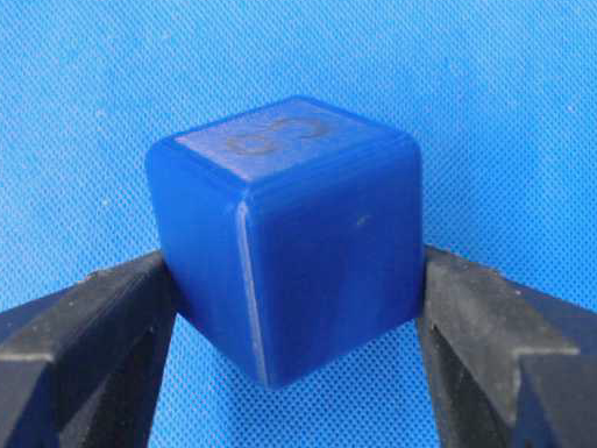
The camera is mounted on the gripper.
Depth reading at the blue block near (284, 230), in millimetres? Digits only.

104

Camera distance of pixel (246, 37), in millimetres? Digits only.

194

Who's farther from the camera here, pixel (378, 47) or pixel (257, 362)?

pixel (378, 47)

